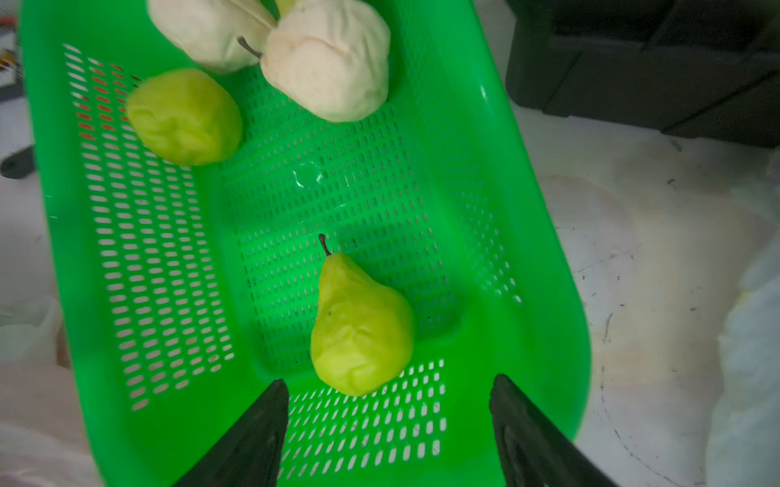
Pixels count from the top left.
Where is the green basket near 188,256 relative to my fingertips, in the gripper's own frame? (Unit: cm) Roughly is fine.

left: 16, down: 2, forward: 13

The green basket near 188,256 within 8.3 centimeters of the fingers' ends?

No

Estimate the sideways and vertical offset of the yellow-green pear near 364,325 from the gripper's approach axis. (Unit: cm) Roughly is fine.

left: 1, down: 2

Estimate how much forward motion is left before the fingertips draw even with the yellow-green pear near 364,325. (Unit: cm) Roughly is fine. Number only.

5

